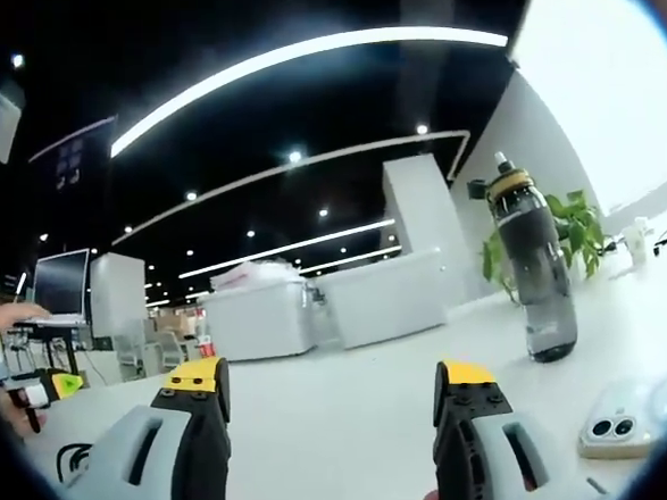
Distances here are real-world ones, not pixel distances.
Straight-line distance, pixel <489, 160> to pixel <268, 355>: 3.4 metres.
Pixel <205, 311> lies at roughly 0.8 metres from the camera.
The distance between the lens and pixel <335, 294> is 0.7 metres.
